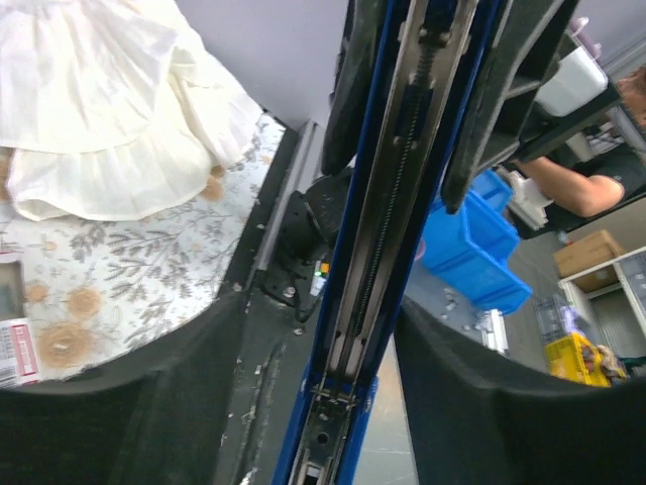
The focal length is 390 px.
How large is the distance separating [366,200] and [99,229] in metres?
0.39

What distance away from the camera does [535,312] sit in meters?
3.22

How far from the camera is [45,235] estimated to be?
1.225 ft

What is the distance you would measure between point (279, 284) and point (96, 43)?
0.35 m

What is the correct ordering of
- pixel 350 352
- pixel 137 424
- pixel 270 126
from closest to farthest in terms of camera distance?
1. pixel 137 424
2. pixel 350 352
3. pixel 270 126

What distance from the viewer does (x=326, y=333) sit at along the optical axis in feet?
0.43

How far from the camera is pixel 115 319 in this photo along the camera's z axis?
1.240 feet

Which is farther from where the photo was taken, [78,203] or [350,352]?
[78,203]

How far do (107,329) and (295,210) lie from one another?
30.2 centimetres

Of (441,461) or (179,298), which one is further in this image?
(179,298)

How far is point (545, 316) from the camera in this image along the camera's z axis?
329.8 cm

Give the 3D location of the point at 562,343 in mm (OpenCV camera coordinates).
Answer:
(1772, 709, 2901)

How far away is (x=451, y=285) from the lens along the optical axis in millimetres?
808

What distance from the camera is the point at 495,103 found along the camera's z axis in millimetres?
99

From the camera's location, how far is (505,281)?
765 mm

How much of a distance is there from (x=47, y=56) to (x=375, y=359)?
48.1 centimetres

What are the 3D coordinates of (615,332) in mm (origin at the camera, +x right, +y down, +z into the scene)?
(2641, 773, 3532)

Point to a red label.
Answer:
(12, 349)
